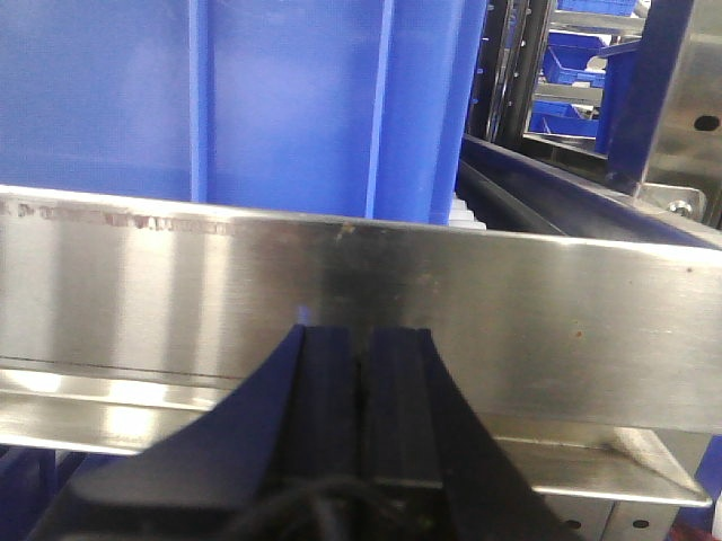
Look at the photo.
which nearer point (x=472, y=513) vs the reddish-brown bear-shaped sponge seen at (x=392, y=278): not found
steel rail pixel: (x=339, y=271)
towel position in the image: no towel in view
